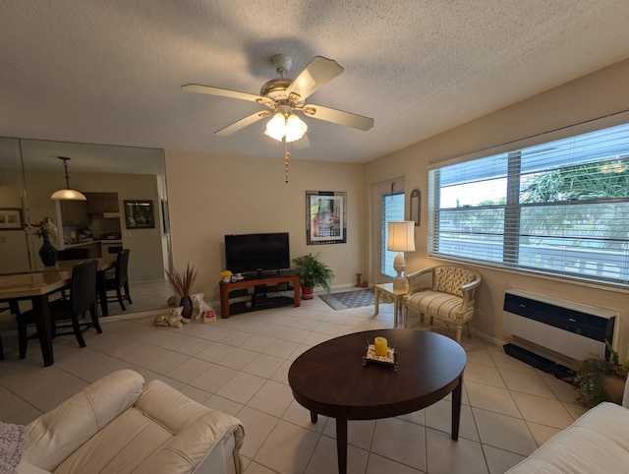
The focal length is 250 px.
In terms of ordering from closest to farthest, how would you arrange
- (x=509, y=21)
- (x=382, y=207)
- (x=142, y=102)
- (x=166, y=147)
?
(x=509, y=21), (x=142, y=102), (x=166, y=147), (x=382, y=207)

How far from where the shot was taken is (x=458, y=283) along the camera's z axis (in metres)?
2.95

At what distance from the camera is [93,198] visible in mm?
3572

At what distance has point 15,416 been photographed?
1.79 metres

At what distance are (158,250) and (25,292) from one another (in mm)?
1698

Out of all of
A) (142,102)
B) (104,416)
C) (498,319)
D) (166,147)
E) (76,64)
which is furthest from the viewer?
(166,147)

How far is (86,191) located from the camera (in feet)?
11.6

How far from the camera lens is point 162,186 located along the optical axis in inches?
146

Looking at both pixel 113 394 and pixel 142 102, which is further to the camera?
pixel 142 102

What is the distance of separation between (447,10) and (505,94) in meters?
1.35

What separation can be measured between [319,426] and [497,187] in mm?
2774

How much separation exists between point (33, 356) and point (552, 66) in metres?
5.32

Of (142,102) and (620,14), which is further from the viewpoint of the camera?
(142,102)

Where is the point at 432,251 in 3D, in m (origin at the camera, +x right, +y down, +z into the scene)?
(1.62, 0.20, 3.43)

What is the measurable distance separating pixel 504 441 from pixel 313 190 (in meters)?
3.82

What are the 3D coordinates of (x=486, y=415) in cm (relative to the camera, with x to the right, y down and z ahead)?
(118, 122, 172)

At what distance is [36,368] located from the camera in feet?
7.84

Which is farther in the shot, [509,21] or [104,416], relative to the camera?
[509,21]

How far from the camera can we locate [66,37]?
4.68 feet

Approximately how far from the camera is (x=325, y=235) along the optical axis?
4656mm

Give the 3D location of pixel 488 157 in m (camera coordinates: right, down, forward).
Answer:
(1.86, -0.84, 2.67)

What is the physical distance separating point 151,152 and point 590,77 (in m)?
4.76

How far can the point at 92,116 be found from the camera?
2453 mm
